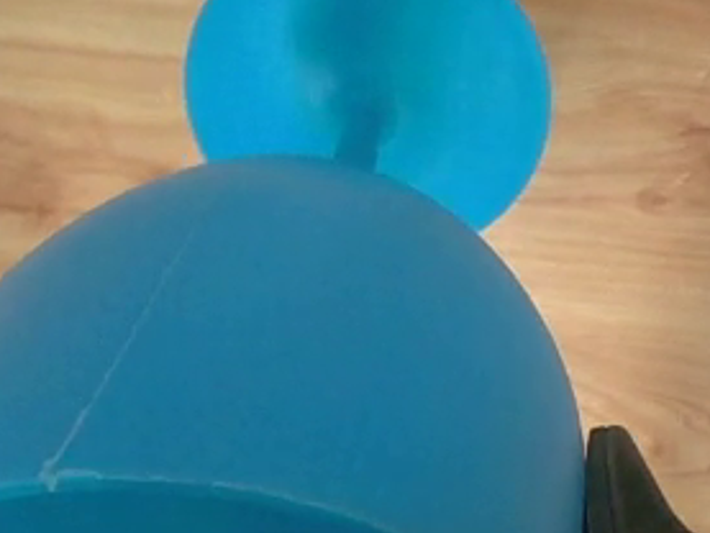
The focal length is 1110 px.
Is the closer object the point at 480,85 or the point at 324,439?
the point at 324,439

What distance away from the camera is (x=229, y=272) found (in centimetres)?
10.6

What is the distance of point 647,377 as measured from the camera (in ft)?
0.96

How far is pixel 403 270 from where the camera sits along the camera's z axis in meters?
0.11

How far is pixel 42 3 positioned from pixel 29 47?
0.01 meters

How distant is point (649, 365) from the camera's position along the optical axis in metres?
0.29

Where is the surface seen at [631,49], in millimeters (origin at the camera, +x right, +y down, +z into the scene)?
(67, -53, 263)

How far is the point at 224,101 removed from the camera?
0.22 metres

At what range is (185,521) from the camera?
0.14 metres

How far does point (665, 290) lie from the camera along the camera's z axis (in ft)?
0.93

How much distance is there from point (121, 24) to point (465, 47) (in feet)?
0.36

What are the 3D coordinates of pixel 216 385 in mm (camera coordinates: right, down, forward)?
(-11, 10, 92)

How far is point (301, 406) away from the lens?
0.298 feet

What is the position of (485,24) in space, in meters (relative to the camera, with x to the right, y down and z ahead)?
(0.025, -0.046, 0.211)

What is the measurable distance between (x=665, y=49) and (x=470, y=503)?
0.20 m

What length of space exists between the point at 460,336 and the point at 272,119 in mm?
119

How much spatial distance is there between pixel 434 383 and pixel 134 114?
21.2 cm

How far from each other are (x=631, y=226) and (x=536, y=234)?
0.081ft

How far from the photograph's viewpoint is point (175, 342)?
9.7 centimetres
